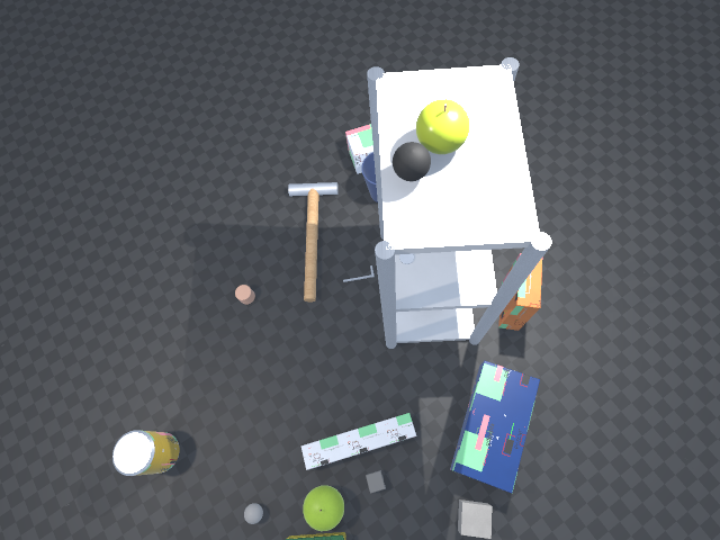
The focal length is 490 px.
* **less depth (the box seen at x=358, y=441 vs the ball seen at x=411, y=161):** The ball
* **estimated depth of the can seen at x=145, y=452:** 84 cm
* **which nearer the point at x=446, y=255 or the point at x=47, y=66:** The point at x=446, y=255
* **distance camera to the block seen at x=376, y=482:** 88 cm
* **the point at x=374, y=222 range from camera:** 109 cm
